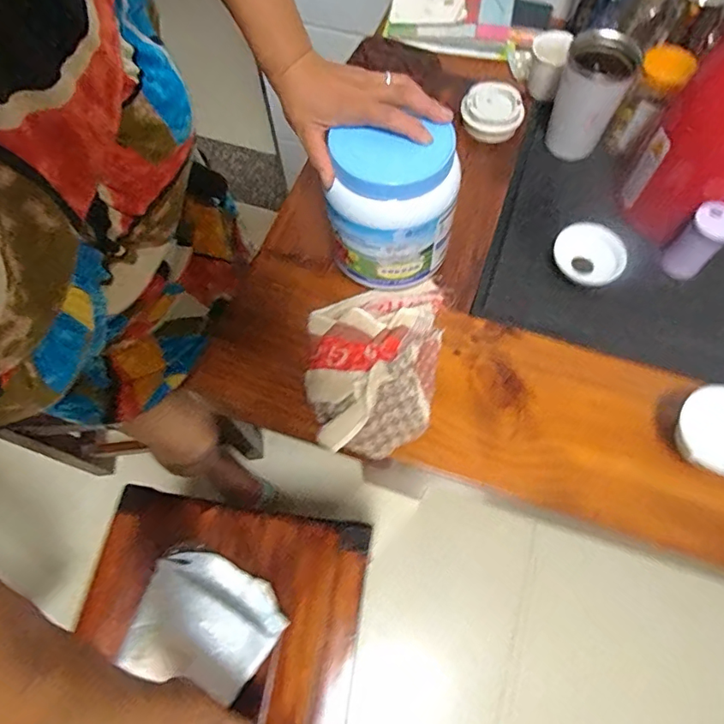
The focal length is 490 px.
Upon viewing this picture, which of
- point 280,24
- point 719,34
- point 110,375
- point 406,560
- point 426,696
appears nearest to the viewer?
point 280,24

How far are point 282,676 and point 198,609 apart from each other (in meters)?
0.161

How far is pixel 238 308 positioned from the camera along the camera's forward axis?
607 millimetres

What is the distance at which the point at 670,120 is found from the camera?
610 mm

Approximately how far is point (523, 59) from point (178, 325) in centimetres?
66.1

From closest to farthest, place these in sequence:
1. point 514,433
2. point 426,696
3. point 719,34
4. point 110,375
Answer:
point 514,433
point 110,375
point 719,34
point 426,696

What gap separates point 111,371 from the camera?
1.999 feet

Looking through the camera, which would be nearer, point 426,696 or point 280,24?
point 280,24

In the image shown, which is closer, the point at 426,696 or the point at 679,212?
the point at 679,212

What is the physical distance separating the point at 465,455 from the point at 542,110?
525 millimetres

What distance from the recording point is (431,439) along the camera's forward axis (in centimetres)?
52.3

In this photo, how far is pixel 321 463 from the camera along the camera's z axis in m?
1.307

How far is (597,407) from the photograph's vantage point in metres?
0.530

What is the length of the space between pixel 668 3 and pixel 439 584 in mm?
1355

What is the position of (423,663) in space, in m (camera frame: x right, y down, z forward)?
(0.160, 0.778, 1.258)

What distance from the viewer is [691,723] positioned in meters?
1.152

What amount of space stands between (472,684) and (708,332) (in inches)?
41.33

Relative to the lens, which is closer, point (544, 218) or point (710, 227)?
point (710, 227)

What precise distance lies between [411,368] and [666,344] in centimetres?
32.4

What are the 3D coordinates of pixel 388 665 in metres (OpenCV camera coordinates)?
(0.069, 0.774, 1.247)

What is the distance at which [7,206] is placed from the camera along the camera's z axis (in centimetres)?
25.8

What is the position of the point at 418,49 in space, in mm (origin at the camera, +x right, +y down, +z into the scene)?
(89, -486, 771)

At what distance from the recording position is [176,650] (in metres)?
0.673
